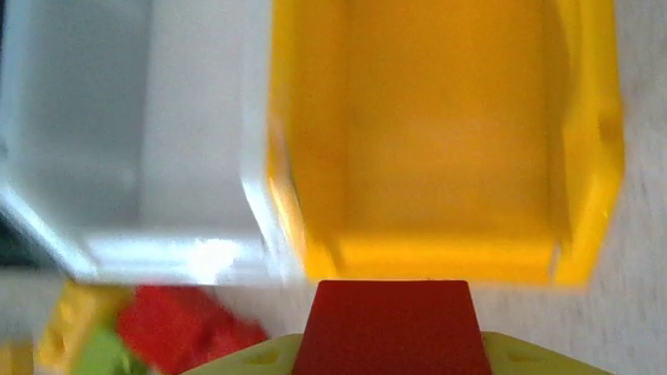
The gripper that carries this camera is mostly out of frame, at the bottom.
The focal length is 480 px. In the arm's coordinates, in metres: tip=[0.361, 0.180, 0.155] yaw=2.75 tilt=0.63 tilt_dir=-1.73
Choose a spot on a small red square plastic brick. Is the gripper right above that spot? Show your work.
Small red square plastic brick: at (393, 371)
Going straight down, the gripper lands at: (392, 360)
Gap right in the picture ≈ 0.004 m
Gap up in the picture ≈ 0.004 m
Picture right, in the arm's axes = (cos(yaw), sin(yaw)) = (cos(2.75), sin(2.75)) = (-0.924, 0.382)
Picture up, in the arm's axes = (-sin(yaw), cos(yaw)) = (-0.382, -0.924)
Move = gap right · picture right + gap up · picture up = 0.004 · (-0.924, 0.382) + 0.004 · (-0.382, -0.924) = (-0.005, -0.002) m
Goal = tip + move = (0.361, 0.180) + (-0.005, -0.002) = (0.356, 0.178) m
Length of the move = √((-0.005)² + (-0.002)²) = 0.005 m
Lined up (within 0.02 m)? 0.005 < 0.02, so yes
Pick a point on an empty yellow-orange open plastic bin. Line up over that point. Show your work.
Empty yellow-orange open plastic bin: at (445, 107)
Going straight down, the gripper lands at: (392, 360)
Gap right in the picture ≈ 0.005 m
Gap up in the picture ≈ 0.094 m
Picture right, in the arm's axes = (cos(yaw), sin(yaw)) = (cos(2.75), sin(2.75)) = (-0.924, 0.382)
Picture up, in the arm's axes = (-sin(yaw), cos(yaw)) = (-0.382, -0.924)
Move = gap right · picture right + gap up · picture up = 0.005 · (-0.924, 0.382) + 0.094 · (-0.382, -0.924) = (-0.041, -0.085) m
Goal = tip + move = (0.361, 0.180) + (-0.041, -0.085) = (0.320, 0.095) m
Length of the move = √((-0.041)² + (-0.085)²) = 0.094 m
Already lined up (within 0.02 m)? 0.094 ≥ 0.02, so no
